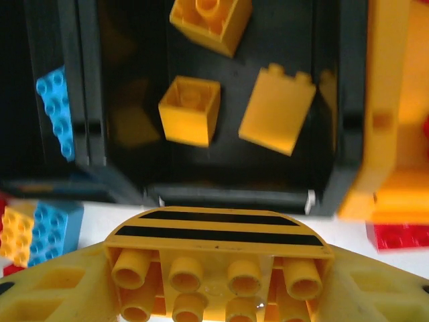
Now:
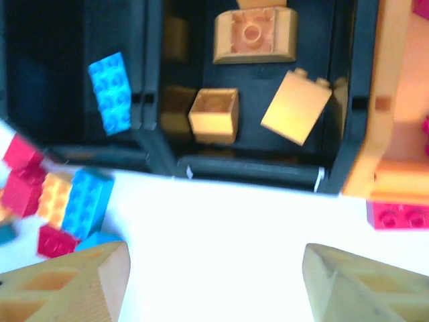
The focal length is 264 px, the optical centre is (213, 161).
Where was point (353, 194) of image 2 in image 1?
[351, 216]
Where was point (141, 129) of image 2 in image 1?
[91, 165]
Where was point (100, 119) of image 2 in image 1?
[57, 143]
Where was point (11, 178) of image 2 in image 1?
out of view
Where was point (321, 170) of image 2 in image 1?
[311, 193]
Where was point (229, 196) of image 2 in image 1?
hidden
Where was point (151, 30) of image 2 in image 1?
[87, 42]
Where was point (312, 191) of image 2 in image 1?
[303, 214]
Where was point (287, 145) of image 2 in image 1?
[271, 158]
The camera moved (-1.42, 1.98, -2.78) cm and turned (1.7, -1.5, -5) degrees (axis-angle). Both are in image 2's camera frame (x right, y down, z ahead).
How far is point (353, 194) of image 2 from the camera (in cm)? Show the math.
In image 1: (351, 216)
Lens distortion: small
With the camera's turn undone = (351, 216) rotated by (-1.7, 1.5, 5) degrees = (355, 237)
Shift in y = 237 - 194 = 43 px
Pixels from centre = 237 - 161 = 76 px
Depth = (focal length * move down - pixels from centre * move ahead) / shift = (264 * 1.98 - 76 * (-2.78)) / 43 = (522.72 - (-211.28)) / 43 = 734 / 43 = 17.1 cm
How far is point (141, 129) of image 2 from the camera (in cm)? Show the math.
In image 1: (91, 165)
Lens distortion: small
With the camera's turn undone = (91, 165) rotated by (-1.7, 1.5, 5) degrees = (99, 163)
Shift in x = 99 - 141 = -42 px
Pixels from centre = 99 - 213 = -114 px
Depth = (focal length * move right - pixels from centre * move ahead) / shift = (264 * (-1.42) - (-114) * (-2.78)) / (-42) = (-374.88 - 316.92) / (-42) = -691.8 / (-42) = 16.5 cm
